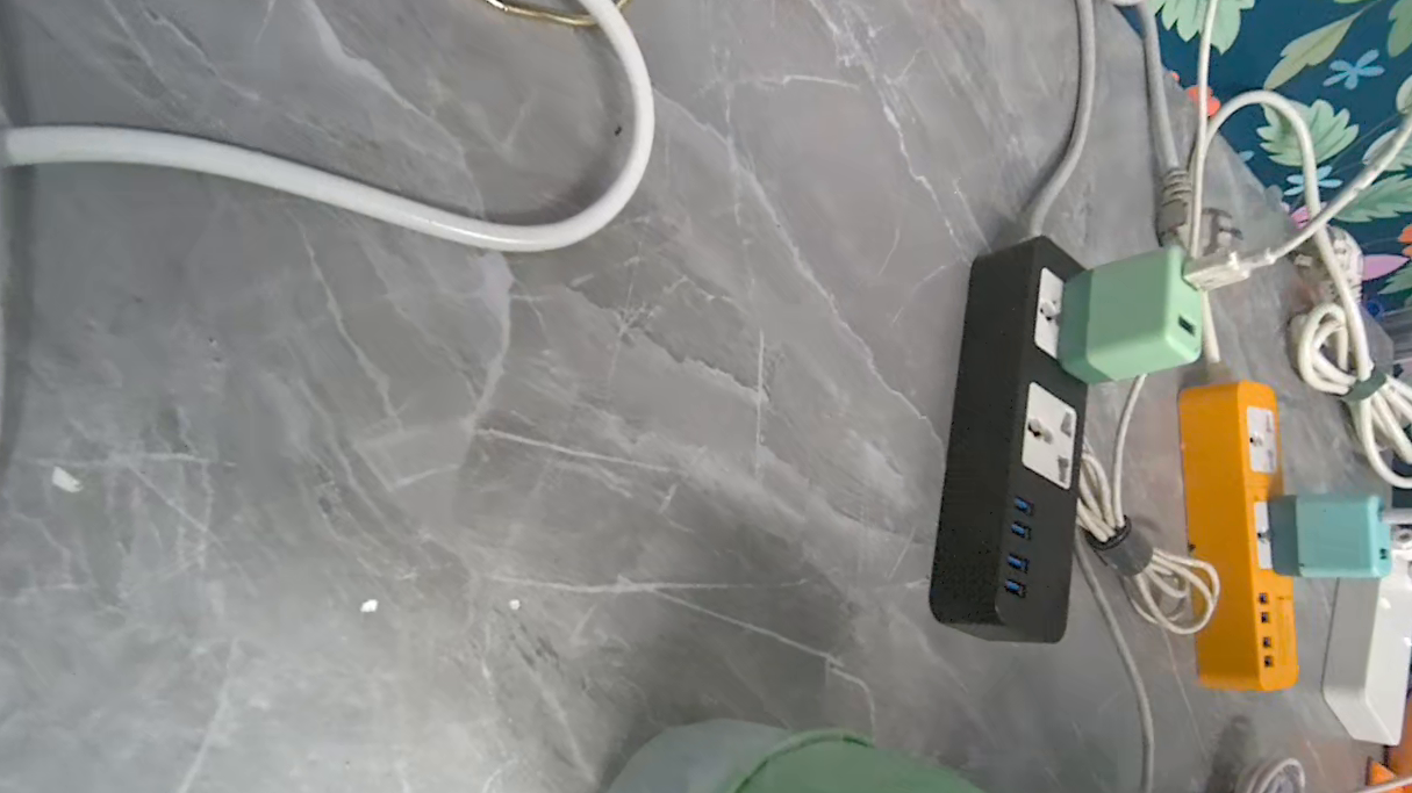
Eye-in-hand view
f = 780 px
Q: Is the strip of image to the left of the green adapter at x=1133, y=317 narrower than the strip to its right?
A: no
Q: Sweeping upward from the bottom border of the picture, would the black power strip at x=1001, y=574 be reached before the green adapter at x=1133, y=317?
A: yes
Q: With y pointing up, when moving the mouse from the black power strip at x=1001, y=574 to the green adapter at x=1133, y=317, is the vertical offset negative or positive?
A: positive
